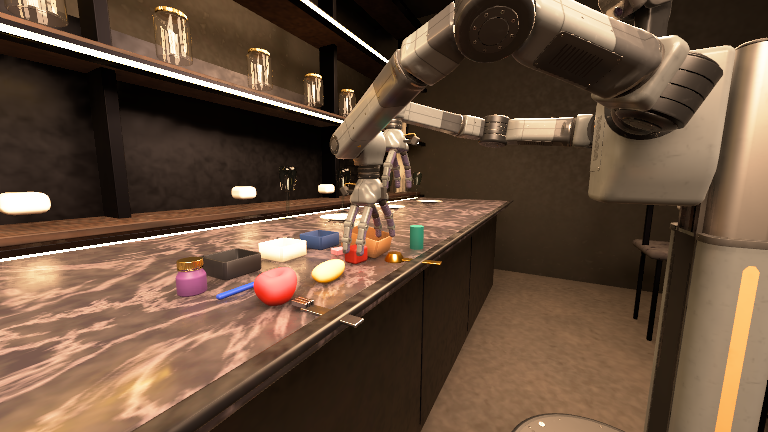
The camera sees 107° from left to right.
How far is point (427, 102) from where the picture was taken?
12.599 ft

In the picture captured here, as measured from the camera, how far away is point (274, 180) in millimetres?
2292

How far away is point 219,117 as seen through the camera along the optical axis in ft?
6.156

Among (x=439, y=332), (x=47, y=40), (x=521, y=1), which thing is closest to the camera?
(x=521, y=1)

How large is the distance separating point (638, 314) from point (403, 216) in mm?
2318

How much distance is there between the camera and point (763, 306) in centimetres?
55.3

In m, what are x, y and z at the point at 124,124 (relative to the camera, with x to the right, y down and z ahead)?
(-1.316, -0.464, 1.459)

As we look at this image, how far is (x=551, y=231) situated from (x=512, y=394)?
229.6 cm

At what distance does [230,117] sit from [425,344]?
185.8cm

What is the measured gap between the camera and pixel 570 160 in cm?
314.3

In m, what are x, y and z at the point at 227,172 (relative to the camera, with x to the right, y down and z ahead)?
(-1.060, -0.295, 1.949)

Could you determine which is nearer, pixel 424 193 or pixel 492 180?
pixel 492 180

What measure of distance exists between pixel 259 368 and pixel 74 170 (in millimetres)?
1645

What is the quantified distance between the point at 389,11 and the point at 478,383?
12.094 ft

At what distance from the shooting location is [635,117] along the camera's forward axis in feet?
1.654

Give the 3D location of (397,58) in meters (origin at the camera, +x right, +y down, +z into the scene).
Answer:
(0.023, -0.272, 0.496)

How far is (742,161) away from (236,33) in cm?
290.4

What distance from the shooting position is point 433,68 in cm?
47.5

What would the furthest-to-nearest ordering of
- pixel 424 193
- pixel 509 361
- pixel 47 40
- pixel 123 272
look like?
pixel 424 193, pixel 509 361, pixel 47 40, pixel 123 272

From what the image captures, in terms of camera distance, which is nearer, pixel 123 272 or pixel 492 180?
pixel 123 272

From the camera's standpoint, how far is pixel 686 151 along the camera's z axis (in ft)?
1.840

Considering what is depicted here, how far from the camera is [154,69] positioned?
118.2 centimetres

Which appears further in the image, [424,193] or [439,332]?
[424,193]
